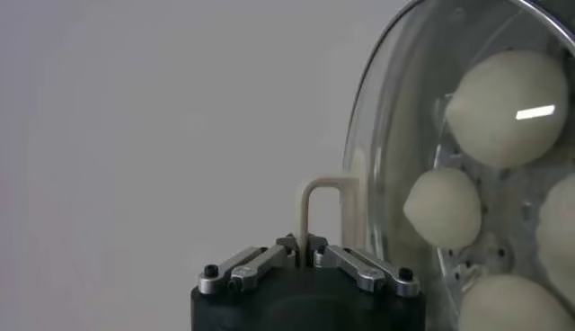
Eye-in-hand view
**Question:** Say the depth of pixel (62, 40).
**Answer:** 50 cm

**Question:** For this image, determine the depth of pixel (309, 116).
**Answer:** 52 cm

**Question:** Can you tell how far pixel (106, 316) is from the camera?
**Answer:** 53 cm

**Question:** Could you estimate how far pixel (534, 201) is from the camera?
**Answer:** 20 cm

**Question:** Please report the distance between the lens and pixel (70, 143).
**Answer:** 51 cm

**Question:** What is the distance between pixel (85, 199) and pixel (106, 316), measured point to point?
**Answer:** 21 cm

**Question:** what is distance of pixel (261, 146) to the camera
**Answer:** 53 cm

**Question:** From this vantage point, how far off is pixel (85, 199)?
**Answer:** 52 cm

